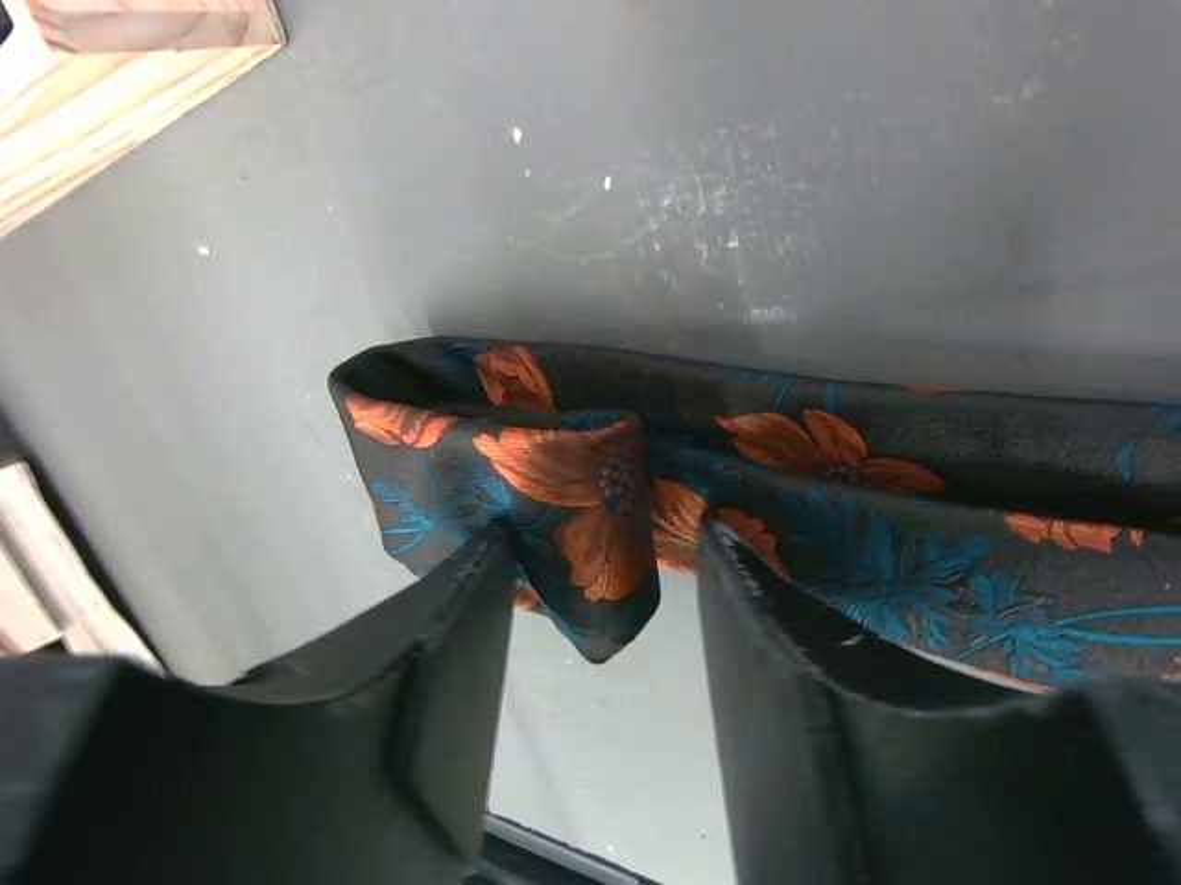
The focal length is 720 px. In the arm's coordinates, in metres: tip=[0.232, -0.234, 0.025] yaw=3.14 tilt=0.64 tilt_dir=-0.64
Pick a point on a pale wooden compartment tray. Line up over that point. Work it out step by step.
Pale wooden compartment tray: at (96, 72)
Spot straight below the gripper: (604, 536)
Gap right in the picture ≈ -0.100 m
Gap up in the picture ≈ 0.087 m
Picture right, in the arm's axes = (cos(yaw), sin(yaw)) = (cos(3.14), sin(3.14)) = (-1.000, 0.002)
Picture up, in the arm's axes = (-sin(yaw), cos(yaw)) = (-0.002, -1.000)
Move = gap right × picture right + gap up × picture up = -0.100 × (-1.000, 0.002) + 0.087 × (-0.002, -1.000) = (0.100, -0.087) m
New position = tip + move = (0.232, -0.234) + (0.100, -0.087) = (0.332, -0.321) m
Distance to move = √(0.100² + (-0.087)²) = 0.133 m
Lined up to begin with (within 0.02 m)? 0.133 ≥ 0.02, so no
